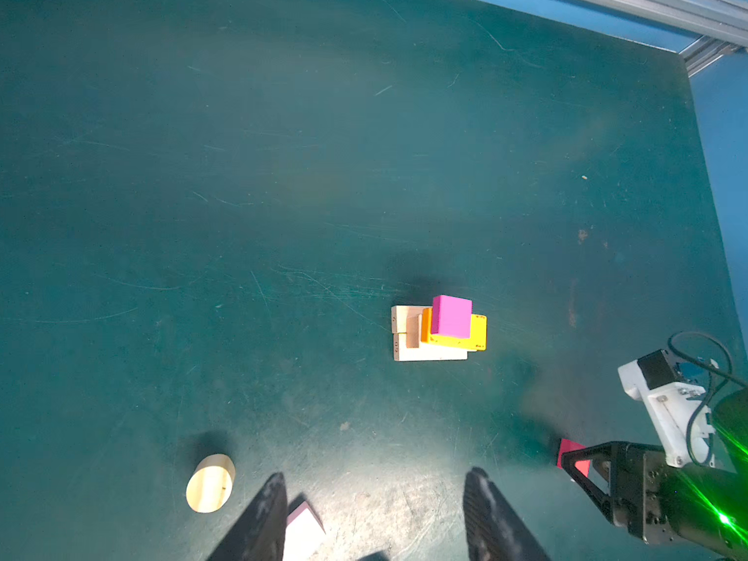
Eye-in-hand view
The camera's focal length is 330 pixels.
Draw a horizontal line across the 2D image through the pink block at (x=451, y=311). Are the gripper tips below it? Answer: Yes.
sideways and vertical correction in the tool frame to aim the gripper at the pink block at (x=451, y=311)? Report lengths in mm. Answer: Shift 66 millimeters to the right and 45 millimeters down.
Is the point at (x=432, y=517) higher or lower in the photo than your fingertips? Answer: The point at (x=432, y=517) is lower in the photo.
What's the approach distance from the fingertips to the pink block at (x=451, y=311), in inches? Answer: That'd be 6.8 inches.
